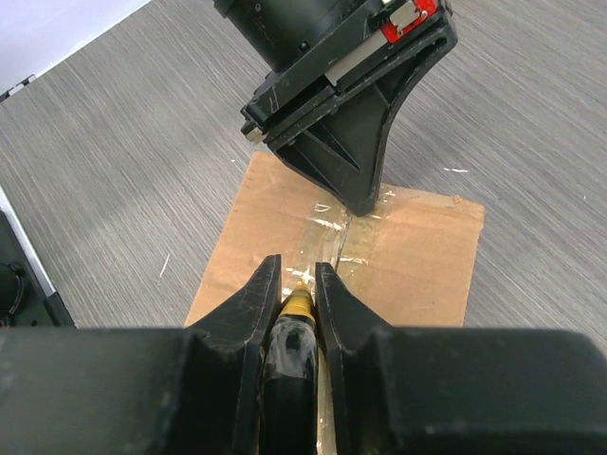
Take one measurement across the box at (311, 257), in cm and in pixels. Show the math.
Actual size ≈ 16.0 cm
Opposite edges: (220, 237), (468, 293)
Size in pixels = √((468 - 220)² + (293 - 237)²) = 254 px
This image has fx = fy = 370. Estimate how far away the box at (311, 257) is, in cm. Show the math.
Depth = focal length · actual size / size in pixels = 370 · 16.0 / 254 = 23.3 cm
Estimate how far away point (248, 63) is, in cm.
42.5
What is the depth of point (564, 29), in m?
0.39
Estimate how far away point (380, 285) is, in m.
0.23
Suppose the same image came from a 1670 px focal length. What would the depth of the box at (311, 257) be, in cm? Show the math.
Depth = focal length · actual size / size in pixels = 1670 · 16.0 / 254 = 105.2 cm
